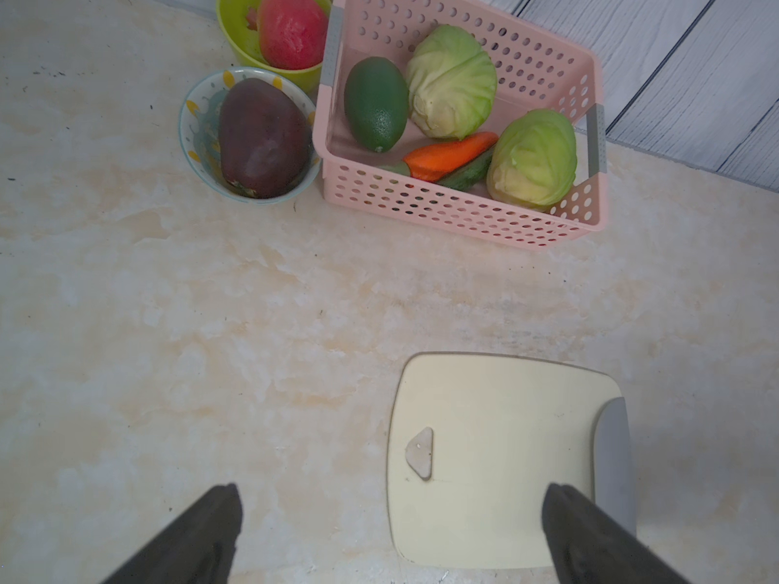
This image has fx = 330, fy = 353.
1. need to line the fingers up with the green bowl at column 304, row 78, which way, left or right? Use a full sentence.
To center on the green bowl at column 304, row 78, the arm must translate left.
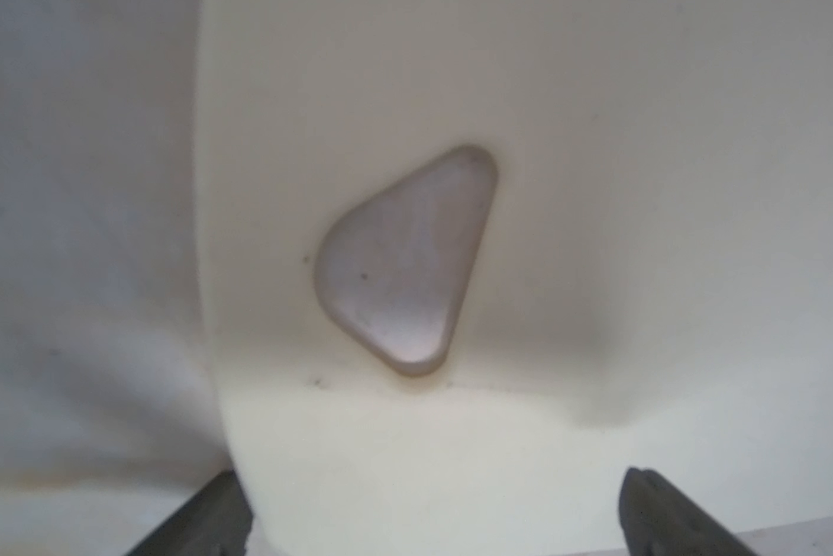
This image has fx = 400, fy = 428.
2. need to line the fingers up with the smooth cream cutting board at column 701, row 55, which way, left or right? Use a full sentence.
To center on the smooth cream cutting board at column 701, row 55, the arm must translate right.
